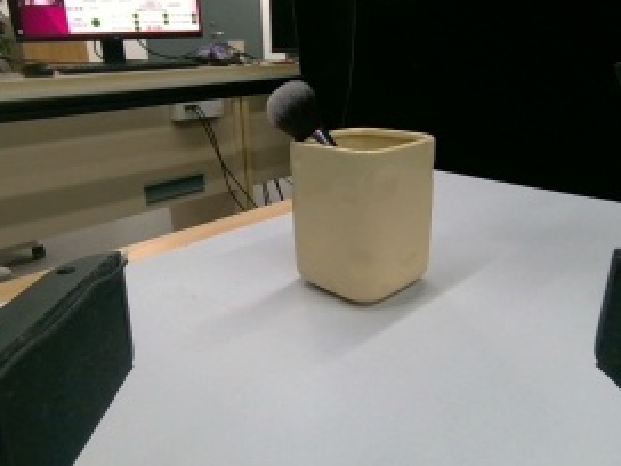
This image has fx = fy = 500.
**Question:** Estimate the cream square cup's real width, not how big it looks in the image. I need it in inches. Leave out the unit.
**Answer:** 3.8

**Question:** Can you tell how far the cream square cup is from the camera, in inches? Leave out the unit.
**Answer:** 12.2

